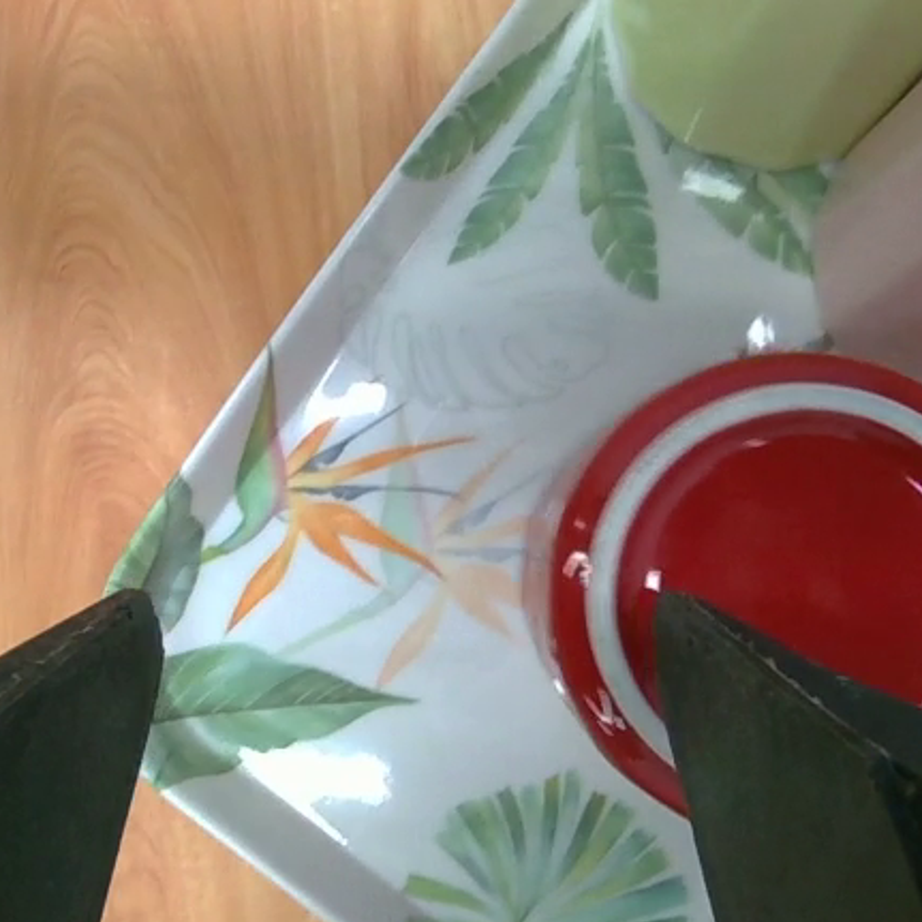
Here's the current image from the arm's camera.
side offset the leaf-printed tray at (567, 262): right: 1.8 in
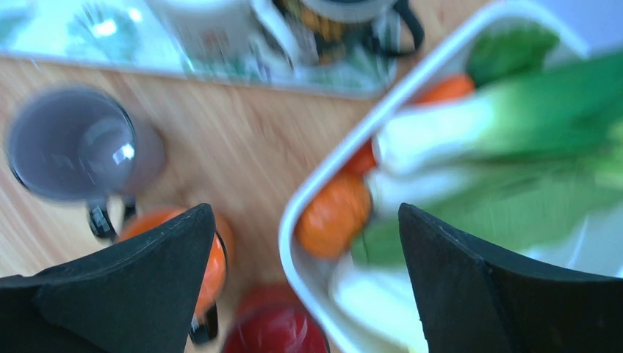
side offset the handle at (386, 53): right: 3.6 in
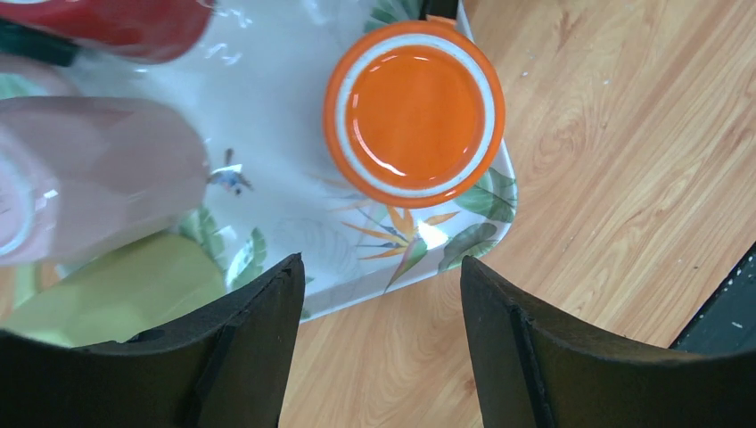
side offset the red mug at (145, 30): left: 4.8 in
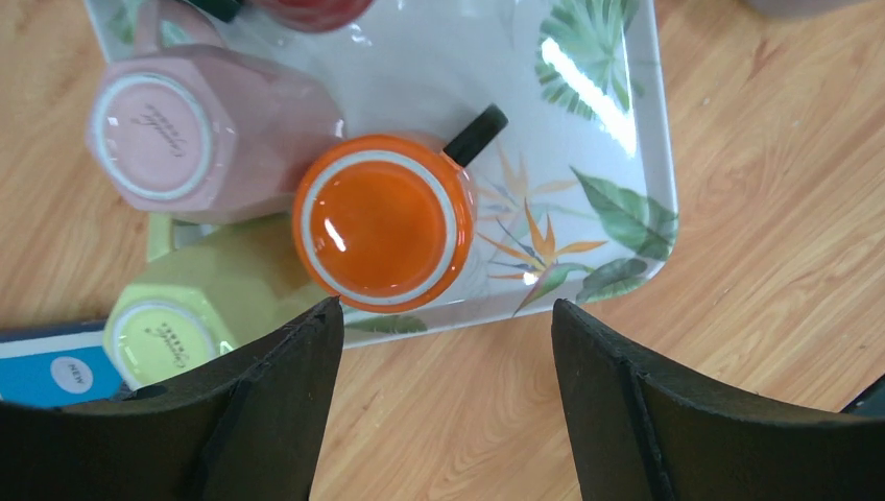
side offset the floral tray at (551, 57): right: 2.3 in
